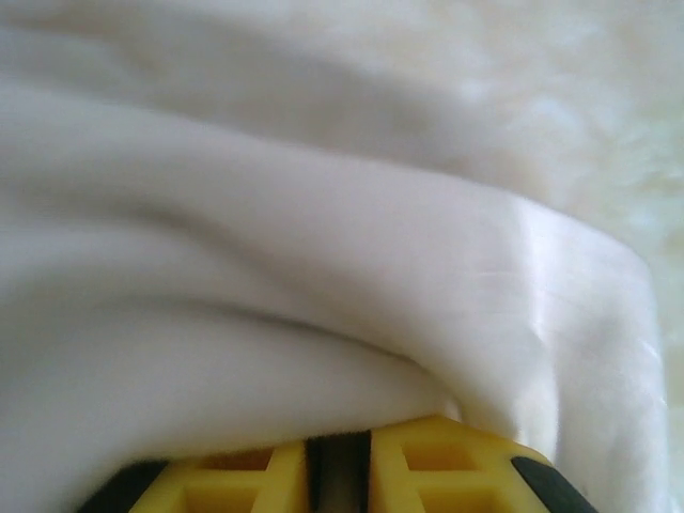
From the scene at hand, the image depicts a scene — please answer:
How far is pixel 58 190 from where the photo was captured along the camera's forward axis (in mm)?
79

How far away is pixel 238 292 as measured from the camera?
8.5 cm

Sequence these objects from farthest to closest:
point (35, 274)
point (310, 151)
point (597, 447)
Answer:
point (597, 447), point (310, 151), point (35, 274)

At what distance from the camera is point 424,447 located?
0.232ft

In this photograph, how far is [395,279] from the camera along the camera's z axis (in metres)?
0.091

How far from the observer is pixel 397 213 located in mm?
97

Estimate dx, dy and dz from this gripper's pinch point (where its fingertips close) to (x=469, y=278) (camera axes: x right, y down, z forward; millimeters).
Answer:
(31, -30, 7)

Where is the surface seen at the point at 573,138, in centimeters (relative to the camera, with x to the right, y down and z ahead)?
(7.3, -3.7, 12.8)

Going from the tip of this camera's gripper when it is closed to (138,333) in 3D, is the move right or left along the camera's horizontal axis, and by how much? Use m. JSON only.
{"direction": "left", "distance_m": 0.037}

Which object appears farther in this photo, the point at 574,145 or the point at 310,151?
the point at 574,145

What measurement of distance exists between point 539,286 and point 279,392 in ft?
0.253

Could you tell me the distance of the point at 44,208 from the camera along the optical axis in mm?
78

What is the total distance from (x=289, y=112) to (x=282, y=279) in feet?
0.125

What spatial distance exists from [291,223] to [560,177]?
0.087 meters

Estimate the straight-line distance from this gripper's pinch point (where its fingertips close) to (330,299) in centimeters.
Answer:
2.7

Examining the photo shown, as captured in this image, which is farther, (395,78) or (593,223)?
(593,223)

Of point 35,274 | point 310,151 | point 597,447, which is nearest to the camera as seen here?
point 35,274

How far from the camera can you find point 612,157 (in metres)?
0.134

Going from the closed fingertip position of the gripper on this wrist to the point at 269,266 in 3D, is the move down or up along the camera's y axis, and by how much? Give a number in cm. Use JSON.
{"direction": "up", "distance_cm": 3.3}

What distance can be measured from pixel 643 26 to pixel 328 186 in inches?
5.31

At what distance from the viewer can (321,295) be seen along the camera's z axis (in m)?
0.087

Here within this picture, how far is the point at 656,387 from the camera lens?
12.9 cm

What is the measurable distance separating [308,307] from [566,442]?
9.0cm

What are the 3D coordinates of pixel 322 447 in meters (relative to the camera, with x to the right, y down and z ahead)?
(-0.002, 0.034, 0.077)

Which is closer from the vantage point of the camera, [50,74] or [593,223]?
[50,74]

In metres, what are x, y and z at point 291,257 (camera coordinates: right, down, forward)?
(-0.009, -0.001, 0.087)

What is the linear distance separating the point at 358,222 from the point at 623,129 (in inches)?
4.17
